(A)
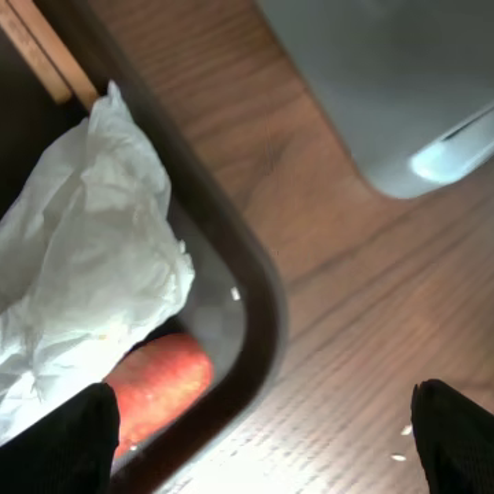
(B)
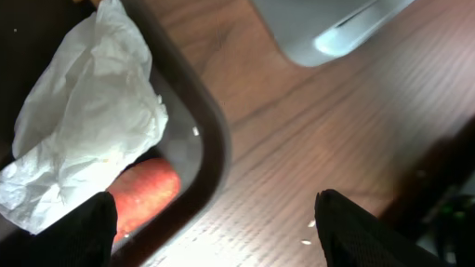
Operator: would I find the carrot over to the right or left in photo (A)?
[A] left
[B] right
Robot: A
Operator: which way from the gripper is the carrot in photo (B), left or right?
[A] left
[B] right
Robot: A
